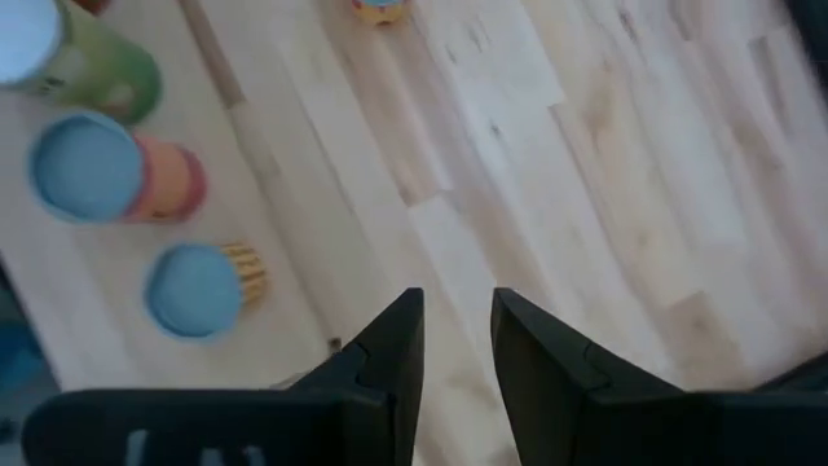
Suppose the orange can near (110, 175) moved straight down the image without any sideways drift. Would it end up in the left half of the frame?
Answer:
yes
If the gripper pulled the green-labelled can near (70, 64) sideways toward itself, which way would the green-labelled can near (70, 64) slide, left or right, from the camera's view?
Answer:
right
